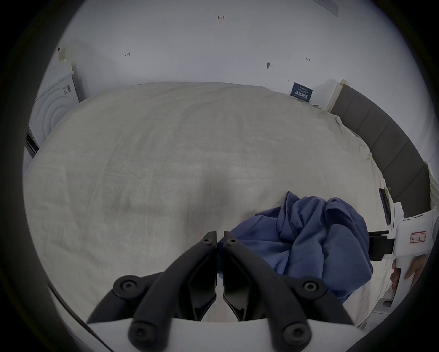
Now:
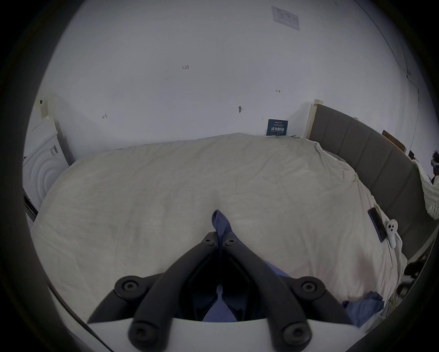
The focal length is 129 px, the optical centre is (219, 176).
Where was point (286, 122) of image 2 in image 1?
[310, 90]
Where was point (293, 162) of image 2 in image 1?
[314, 119]
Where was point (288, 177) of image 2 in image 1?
[310, 127]
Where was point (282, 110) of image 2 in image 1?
[309, 78]
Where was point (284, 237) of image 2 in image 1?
[307, 166]
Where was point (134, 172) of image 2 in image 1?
[153, 96]
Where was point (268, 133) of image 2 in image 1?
[292, 95]
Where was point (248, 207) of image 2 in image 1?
[271, 132]
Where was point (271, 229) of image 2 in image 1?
[295, 155]
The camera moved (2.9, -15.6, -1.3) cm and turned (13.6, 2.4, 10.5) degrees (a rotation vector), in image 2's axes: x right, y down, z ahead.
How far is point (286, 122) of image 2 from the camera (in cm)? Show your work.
Match in image 1: (310, 90)
Lens distortion: too large to triangulate
Depth by eye ≈ 85.3 cm
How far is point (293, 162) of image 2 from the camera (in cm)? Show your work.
Match in image 1: (314, 119)
Lens distortion: too large to triangulate
Depth by eye ≈ 55.9 cm
